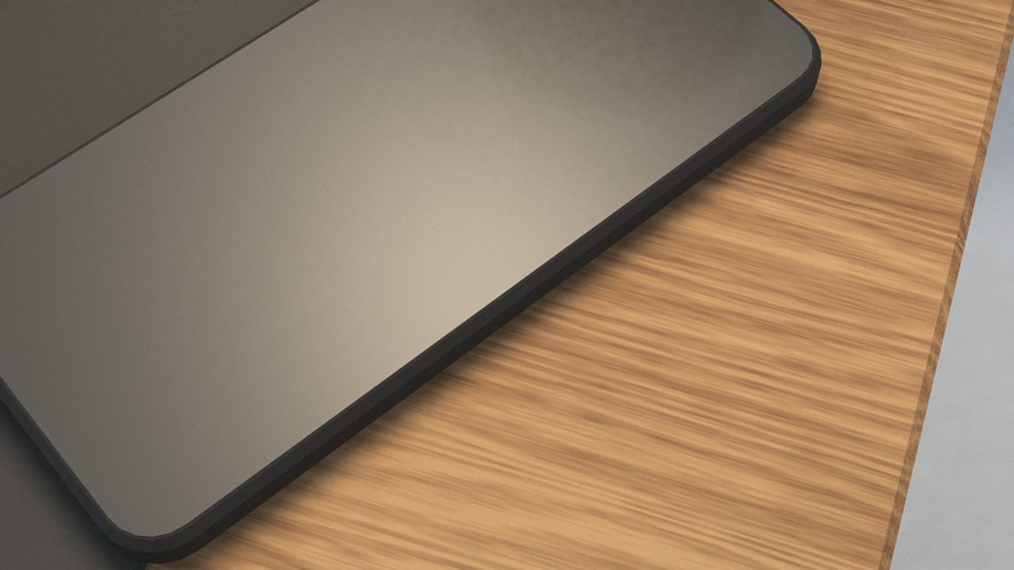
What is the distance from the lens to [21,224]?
280 millimetres

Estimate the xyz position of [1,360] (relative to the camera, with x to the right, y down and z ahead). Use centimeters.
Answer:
(-8.4, 1.3, 26.6)

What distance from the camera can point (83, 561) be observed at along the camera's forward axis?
25.7 centimetres

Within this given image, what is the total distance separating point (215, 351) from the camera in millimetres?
267

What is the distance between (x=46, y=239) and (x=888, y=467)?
149mm

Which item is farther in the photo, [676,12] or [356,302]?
[676,12]

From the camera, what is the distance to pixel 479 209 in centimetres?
28.1

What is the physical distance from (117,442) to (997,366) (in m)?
0.806

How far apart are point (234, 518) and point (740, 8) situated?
0.134m

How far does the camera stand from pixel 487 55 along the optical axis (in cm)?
29.8

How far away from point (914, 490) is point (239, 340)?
0.735m

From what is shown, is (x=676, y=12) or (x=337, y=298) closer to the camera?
(x=337, y=298)

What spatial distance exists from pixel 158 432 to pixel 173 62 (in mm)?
83

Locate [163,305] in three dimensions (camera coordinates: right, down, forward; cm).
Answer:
(-5.8, 0.3, 27.2)

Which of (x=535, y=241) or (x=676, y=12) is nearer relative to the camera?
(x=535, y=241)

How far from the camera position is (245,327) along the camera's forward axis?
0.269 meters

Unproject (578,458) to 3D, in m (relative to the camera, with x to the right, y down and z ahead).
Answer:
(0.012, 0.029, 0.266)

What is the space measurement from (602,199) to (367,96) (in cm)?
4.8

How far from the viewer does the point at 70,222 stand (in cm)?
28.0

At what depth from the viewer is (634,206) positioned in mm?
282

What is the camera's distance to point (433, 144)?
288 millimetres
